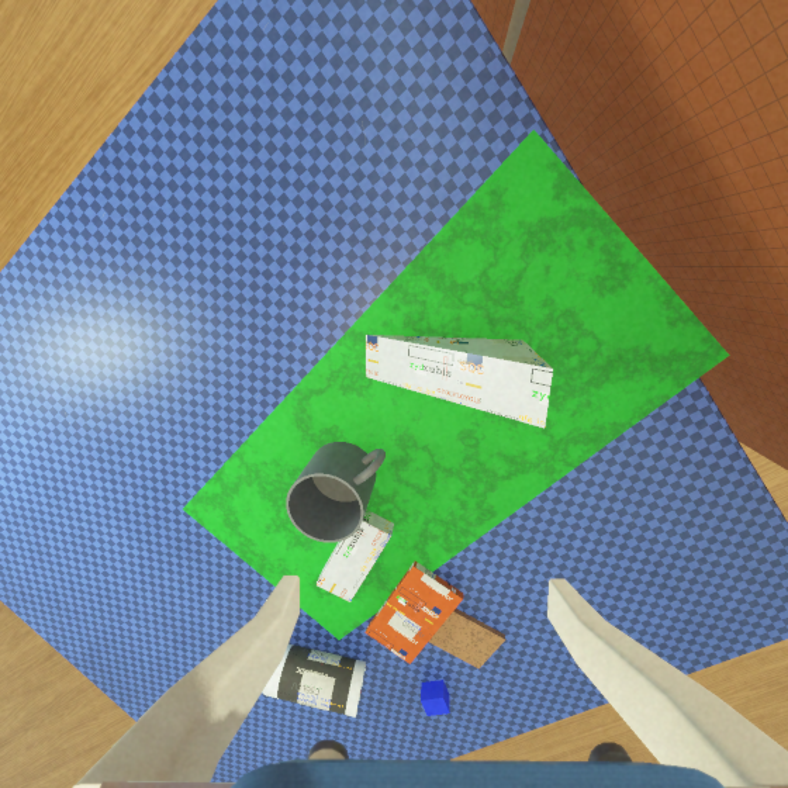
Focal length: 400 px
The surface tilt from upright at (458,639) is 90°.
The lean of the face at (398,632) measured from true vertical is 82°.
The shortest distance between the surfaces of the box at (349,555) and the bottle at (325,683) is 4.5 inches.
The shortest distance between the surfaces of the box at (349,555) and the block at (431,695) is 7.7 inches.
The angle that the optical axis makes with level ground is 71°.
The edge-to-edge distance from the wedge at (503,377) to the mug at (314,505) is 3.0 inches.
